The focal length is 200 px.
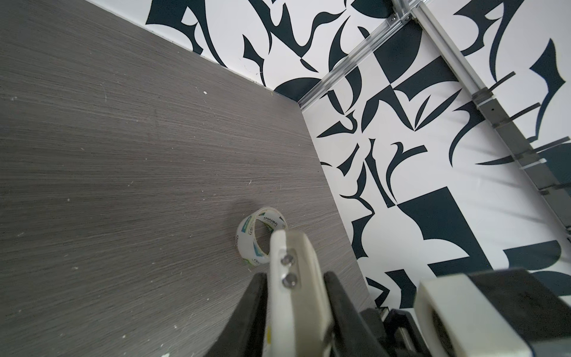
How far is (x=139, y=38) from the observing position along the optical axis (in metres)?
0.379

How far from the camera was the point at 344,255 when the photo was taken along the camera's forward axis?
574 millimetres

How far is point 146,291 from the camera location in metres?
0.238

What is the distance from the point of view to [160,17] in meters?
0.419

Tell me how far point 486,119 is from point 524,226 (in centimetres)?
24.2

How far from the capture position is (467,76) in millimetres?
497

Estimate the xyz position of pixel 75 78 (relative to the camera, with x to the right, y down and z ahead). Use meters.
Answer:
(-0.301, -0.119, 0.275)

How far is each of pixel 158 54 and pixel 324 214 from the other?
53.1cm

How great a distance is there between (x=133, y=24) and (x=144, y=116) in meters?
0.198

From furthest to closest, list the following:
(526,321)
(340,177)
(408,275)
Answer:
(340,177) → (408,275) → (526,321)

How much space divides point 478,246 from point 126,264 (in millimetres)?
703

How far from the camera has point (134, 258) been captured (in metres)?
0.243

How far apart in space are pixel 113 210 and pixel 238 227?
17.5 cm

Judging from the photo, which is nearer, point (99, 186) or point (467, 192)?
point (99, 186)

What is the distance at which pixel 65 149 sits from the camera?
9.37 inches

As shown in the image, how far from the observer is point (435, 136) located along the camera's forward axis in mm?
553

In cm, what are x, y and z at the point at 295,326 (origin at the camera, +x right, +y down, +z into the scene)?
(0.1, 4.5, 6.1)

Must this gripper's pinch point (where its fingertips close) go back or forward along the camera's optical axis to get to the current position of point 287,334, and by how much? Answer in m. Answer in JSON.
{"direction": "back", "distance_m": 0.034}

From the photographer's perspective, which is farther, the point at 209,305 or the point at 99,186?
the point at 209,305

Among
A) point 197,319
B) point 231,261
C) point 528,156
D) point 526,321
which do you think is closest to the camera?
point 526,321

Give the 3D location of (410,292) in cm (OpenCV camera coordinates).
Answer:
(34.1, 33.0, 57.7)

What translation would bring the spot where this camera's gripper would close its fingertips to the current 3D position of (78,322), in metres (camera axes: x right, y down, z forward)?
(-0.208, 0.087, 0.100)

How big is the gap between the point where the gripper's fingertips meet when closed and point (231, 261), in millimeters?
268

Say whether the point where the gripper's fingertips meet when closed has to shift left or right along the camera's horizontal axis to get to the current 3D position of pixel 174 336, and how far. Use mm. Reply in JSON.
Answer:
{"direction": "left", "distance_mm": 142}

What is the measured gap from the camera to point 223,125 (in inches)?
17.46

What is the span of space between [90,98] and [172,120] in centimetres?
10.5
